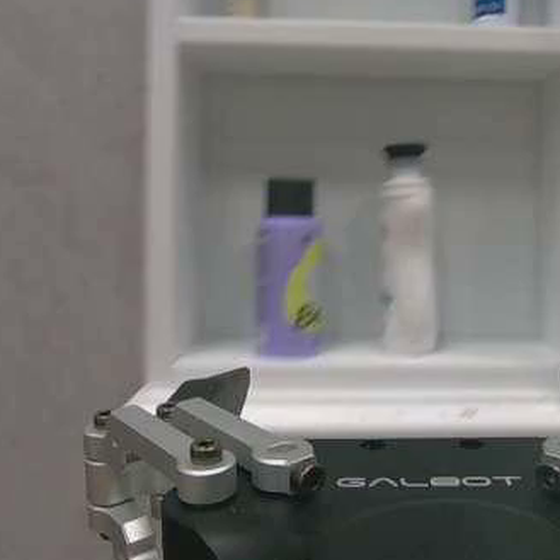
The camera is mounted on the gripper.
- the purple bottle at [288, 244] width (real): 0.042 meters
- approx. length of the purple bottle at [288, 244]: 0.120 meters
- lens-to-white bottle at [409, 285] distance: 0.474 meters
